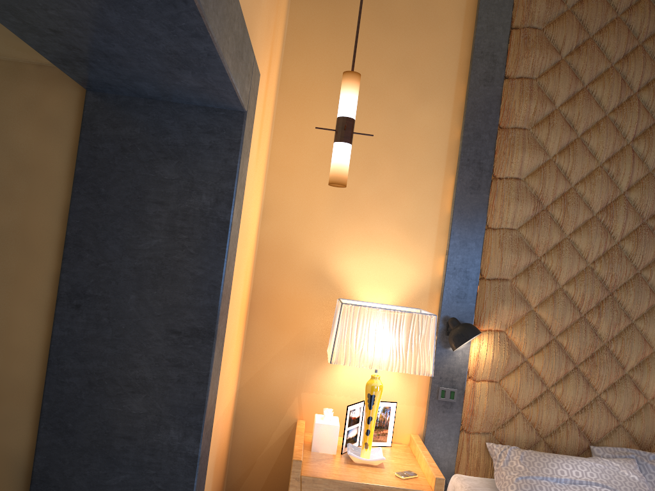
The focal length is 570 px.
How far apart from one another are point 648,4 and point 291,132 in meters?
2.20

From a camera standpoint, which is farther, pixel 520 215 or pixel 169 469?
pixel 520 215

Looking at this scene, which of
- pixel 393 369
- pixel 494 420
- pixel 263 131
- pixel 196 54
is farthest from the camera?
pixel 494 420

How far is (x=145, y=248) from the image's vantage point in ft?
6.72

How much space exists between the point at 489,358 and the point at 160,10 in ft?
8.47

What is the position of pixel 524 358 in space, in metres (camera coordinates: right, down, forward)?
(1.13, 0.58, 3.25)

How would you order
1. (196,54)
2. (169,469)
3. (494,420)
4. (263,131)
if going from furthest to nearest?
(494,420)
(263,131)
(169,469)
(196,54)

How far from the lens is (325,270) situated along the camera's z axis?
10.8 feet

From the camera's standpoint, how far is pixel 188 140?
6.75ft

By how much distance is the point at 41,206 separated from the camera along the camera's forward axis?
2082 millimetres

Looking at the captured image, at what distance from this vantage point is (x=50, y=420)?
2.03m

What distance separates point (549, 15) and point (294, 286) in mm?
2151

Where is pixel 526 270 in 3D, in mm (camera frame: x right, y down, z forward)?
(1141, 73, 3258)

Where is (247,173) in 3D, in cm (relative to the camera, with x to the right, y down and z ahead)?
(-36, -38, 255)

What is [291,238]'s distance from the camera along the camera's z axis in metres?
3.30

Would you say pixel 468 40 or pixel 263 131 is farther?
pixel 468 40

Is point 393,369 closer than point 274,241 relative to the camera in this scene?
Yes

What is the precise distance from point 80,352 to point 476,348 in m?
2.12

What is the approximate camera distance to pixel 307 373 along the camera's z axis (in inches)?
130

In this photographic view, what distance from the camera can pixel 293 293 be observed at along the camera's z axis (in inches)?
130

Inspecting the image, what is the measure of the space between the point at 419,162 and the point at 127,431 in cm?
216

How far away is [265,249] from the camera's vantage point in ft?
10.8

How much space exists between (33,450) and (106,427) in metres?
0.30
